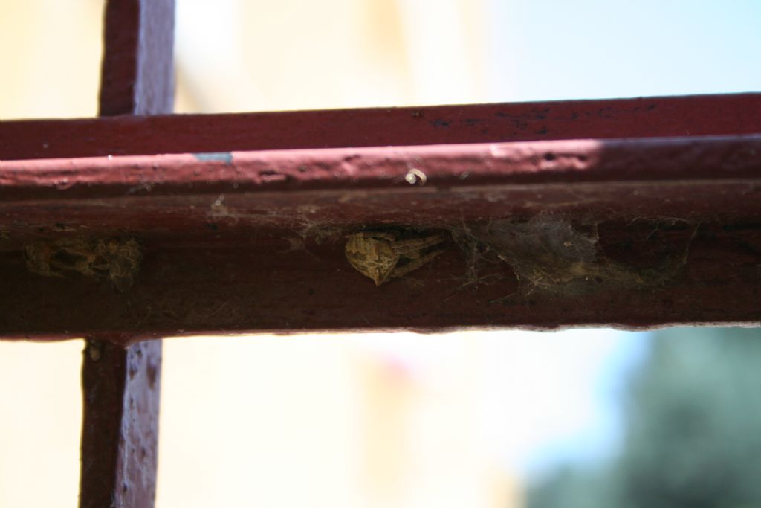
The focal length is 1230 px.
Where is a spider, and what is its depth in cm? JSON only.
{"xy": [390, 253], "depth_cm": 24.8}
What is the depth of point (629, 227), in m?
0.249
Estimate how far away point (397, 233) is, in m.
0.248
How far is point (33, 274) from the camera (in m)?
0.264
